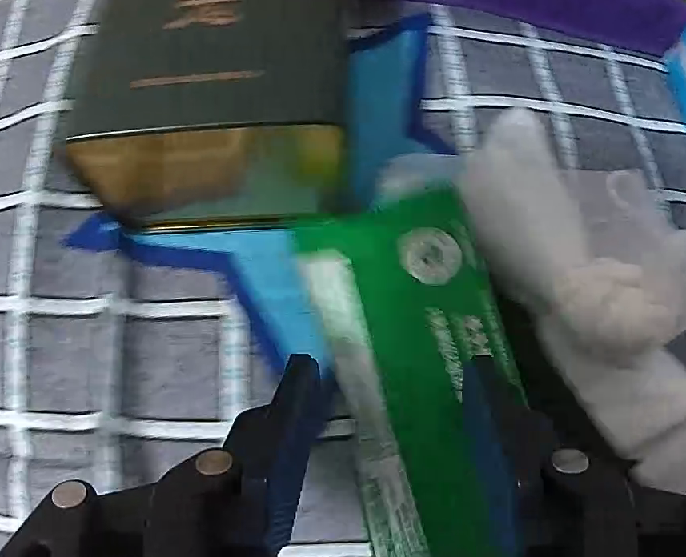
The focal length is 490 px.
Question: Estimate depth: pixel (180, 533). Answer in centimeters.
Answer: 6.4

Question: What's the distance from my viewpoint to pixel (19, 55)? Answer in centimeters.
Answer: 17.5

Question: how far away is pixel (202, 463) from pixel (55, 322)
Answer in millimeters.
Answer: 101

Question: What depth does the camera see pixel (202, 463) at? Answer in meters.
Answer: 0.080

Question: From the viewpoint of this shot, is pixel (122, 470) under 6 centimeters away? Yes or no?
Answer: no

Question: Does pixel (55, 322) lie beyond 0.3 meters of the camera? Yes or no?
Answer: no

